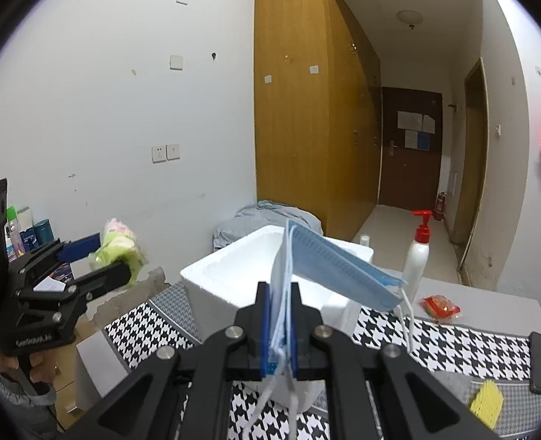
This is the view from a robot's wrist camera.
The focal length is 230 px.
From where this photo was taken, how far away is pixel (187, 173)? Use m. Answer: I'd say 1.21 meters.
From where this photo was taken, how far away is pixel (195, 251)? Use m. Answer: I'd say 1.37 meters.
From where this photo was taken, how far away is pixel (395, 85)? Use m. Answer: I'd say 2.77 meters.
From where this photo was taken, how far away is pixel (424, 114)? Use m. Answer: I'd say 2.67 meters.
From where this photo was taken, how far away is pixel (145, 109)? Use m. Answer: I'd say 0.91 meters.
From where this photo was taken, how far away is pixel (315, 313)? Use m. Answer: I'd say 0.09 meters.
